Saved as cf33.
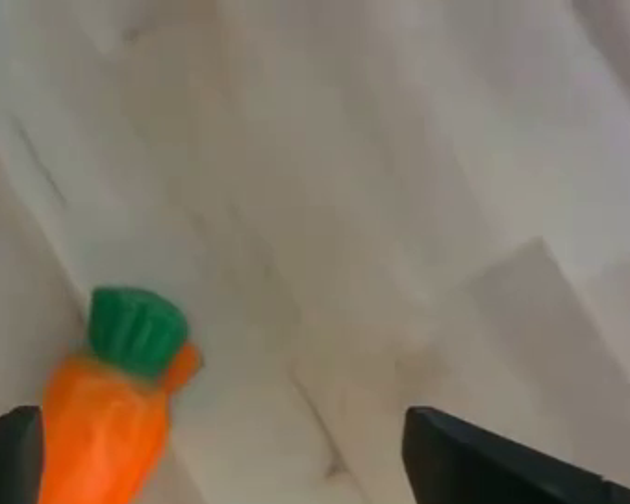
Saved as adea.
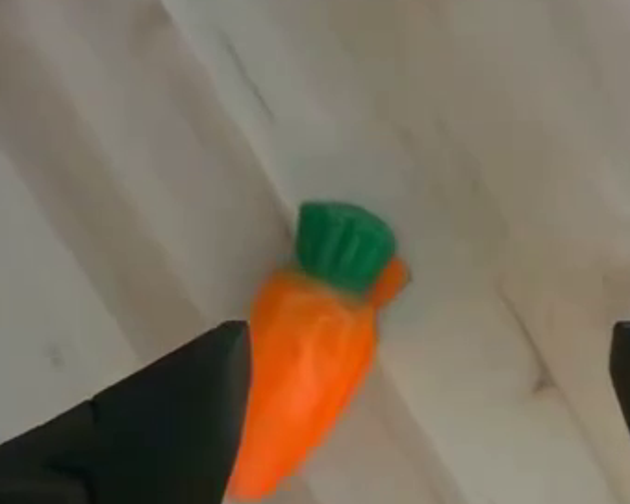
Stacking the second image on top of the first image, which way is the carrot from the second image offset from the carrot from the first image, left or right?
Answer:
Right
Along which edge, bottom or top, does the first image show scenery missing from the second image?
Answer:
Top
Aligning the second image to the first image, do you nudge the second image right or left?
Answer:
Left
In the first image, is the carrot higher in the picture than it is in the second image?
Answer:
No
